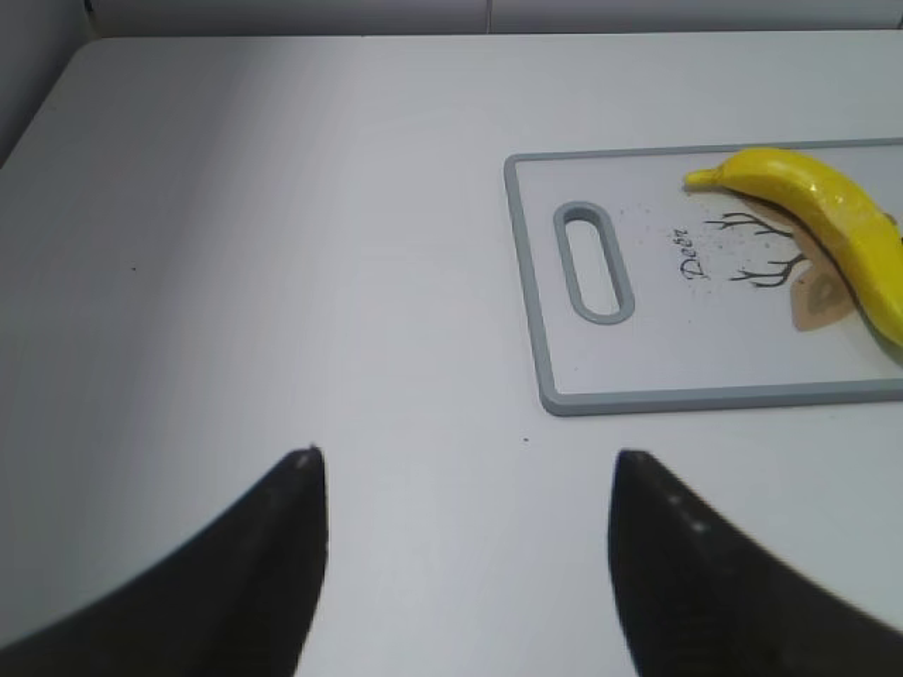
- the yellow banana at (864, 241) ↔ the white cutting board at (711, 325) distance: 106 mm
